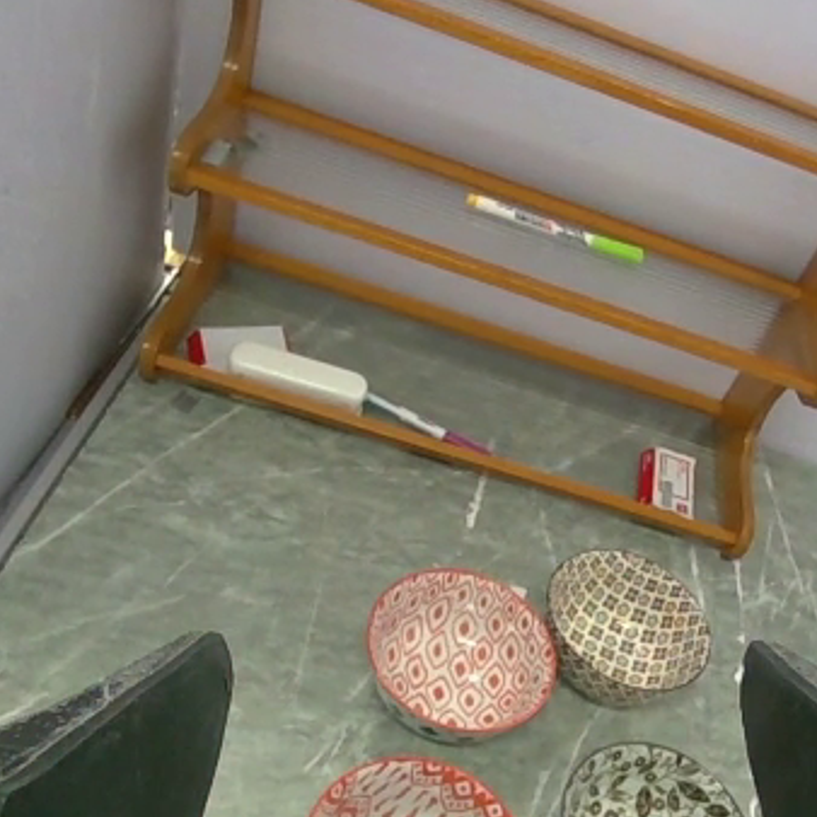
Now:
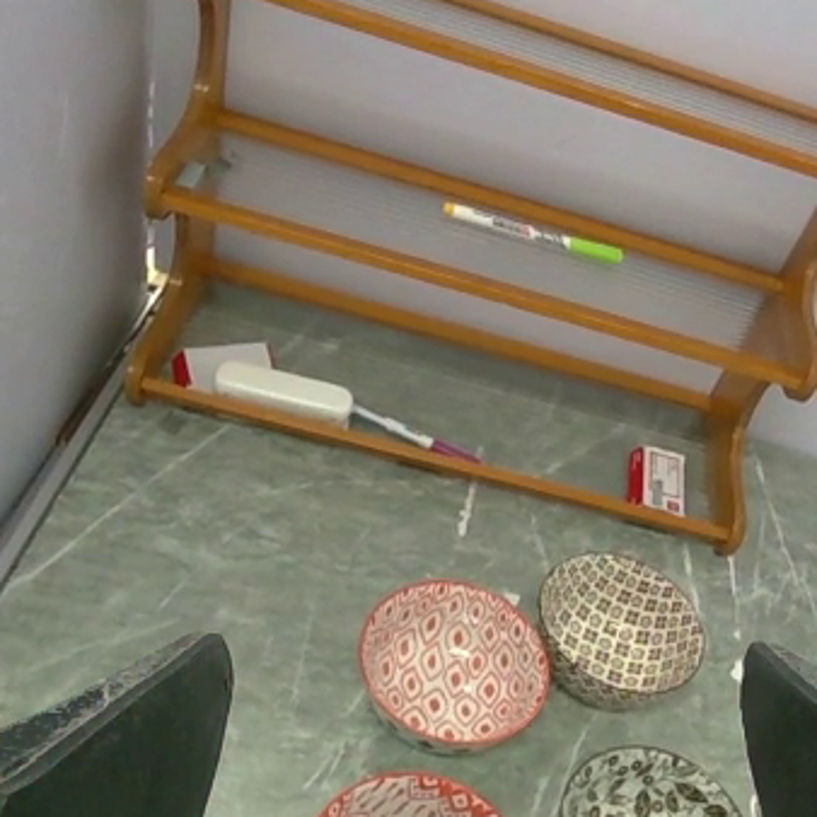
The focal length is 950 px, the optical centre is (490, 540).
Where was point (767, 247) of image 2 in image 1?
[787, 254]
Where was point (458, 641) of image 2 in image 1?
[464, 631]
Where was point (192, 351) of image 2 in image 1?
[207, 331]
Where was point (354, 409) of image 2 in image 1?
[367, 396]
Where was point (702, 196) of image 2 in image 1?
[724, 200]
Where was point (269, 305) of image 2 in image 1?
[286, 290]
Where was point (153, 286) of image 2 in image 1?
[169, 266]
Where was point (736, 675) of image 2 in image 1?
[738, 677]
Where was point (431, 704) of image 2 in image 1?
[435, 692]
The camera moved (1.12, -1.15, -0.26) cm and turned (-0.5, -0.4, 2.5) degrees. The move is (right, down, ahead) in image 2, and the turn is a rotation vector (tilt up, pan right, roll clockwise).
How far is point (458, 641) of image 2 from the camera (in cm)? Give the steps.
Match in image 1: (464, 631)
Lens distortion: small
Corrected for the turn = (464, 631) rotated by (0.5, 0.4, -2.5) degrees = (474, 624)
Disparity in y = 624 − 641 = -17 px
Pixels from centre = 624 − 540 = 84 px
Depth = (focal length × move down − pixels from centre × move ahead) ÷ disparity = (950 × (-1.15) − 84 × (-0.26)) ÷ (-17) = (-1092.5 − (-21.84)) ÷ (-17) = -1070.66 ÷ (-17) = 63.0 cm
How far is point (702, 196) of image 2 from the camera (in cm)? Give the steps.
Match in image 1: (724, 200)
Lens distortion: small
Corrected for the turn = (724, 200) rotated by (0.5, 0.4, -2.5) degrees = (716, 180)
Disparity in y = 180 − 196 = -16 px
Pixels from centre = 180 − 540 = -360 px
Depth = (focal length × move down − pixels from centre × move ahead) ÷ disparity = (950 × (-1.15) − (-360) × (-0.26)) ÷ (-16) = (-1092.5 − 93.6) ÷ (-16) = -1186.1 ÷ (-16) = 74.1 cm
